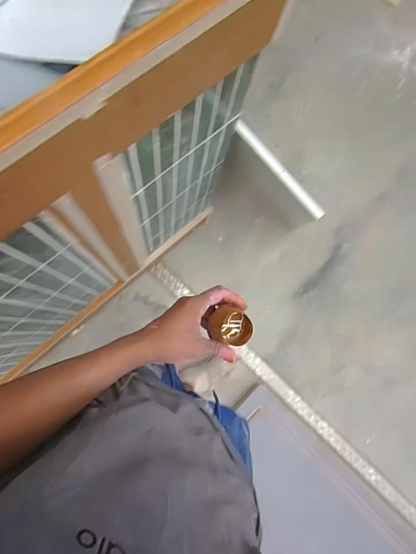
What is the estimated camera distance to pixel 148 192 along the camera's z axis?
2.372 ft

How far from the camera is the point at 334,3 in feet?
5.455

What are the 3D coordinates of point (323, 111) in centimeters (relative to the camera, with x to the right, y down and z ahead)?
(55.6, -79.5, 160.7)

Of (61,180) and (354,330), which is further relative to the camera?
(354,330)

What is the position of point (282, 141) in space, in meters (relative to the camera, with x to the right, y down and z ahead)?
(0.337, -0.615, 1.514)

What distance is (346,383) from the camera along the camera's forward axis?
1.487 meters

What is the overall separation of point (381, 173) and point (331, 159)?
0.224m

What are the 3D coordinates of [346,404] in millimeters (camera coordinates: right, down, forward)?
(607, 560, 1469)

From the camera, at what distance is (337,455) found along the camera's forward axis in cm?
134.6

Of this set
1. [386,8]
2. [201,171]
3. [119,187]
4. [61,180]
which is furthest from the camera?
[386,8]

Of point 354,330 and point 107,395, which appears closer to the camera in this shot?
point 107,395

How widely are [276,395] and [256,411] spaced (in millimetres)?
117

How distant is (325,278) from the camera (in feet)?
4.813

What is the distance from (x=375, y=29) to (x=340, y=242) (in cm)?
112.2

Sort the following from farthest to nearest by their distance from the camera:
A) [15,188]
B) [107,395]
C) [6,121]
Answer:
[107,395] → [15,188] → [6,121]

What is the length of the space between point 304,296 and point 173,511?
4.187 feet

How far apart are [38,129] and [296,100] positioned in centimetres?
163.6

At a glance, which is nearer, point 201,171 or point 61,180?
point 61,180

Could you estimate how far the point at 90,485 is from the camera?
229 millimetres

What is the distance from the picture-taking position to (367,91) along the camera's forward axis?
163.5cm

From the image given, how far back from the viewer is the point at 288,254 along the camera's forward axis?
4.675 ft

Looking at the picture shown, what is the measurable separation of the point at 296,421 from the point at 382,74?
1.682m

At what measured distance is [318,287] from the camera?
57.51 inches
